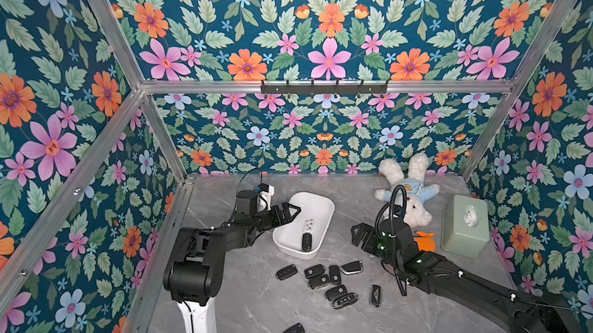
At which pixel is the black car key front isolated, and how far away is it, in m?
(294, 332), 0.827 m
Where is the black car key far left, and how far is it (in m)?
(282, 273), 0.941 m
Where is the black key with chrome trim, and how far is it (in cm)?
(344, 302), 87.5 cm
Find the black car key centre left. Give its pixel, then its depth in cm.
(317, 269), 95.1 cm
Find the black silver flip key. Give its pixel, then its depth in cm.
(349, 268), 95.8 cm
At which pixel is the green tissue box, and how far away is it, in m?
(465, 226), 0.962 m
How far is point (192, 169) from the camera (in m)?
1.250
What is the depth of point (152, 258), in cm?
104.3
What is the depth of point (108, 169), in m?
0.840
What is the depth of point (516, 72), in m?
0.921
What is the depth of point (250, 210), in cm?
84.2
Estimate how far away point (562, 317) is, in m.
0.442
